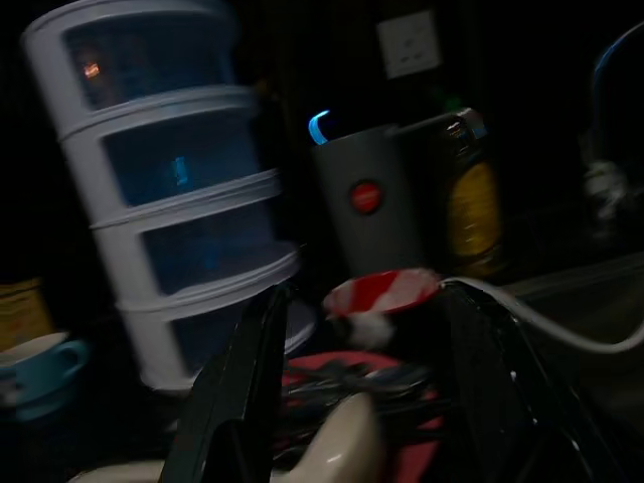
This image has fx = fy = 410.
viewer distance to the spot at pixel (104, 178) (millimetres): 423
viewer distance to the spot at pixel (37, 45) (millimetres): 406
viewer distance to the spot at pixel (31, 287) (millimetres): 552
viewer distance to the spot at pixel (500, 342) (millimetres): 77
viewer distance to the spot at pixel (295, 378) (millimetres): 405
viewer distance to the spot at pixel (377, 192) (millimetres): 538
